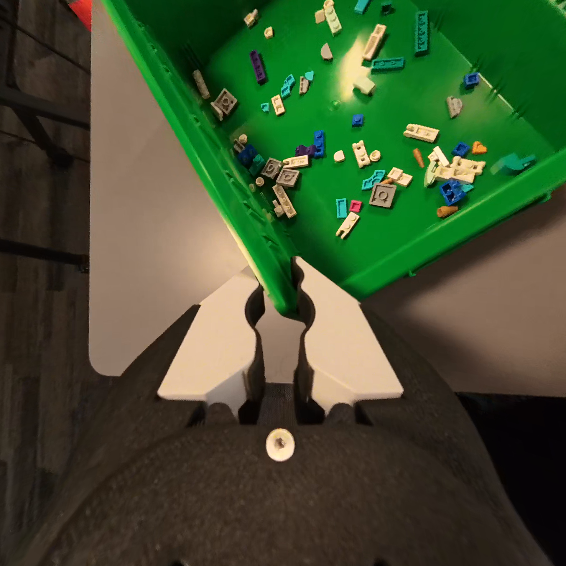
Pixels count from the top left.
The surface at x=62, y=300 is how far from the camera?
The camera is 136.7cm from the surface at x=62, y=300.

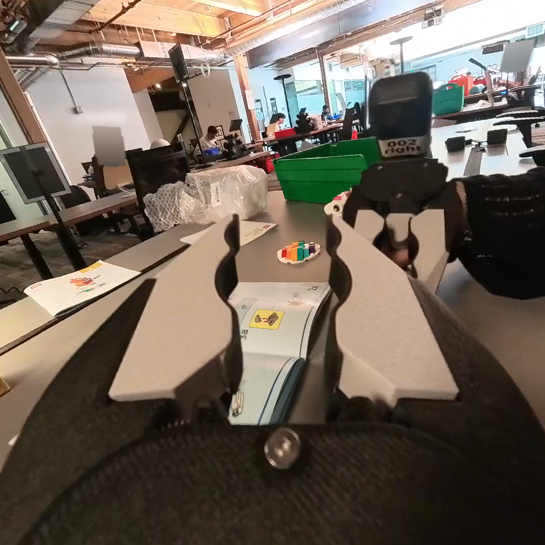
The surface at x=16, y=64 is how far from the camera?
The camera is 401.6cm from the surface at x=16, y=64.

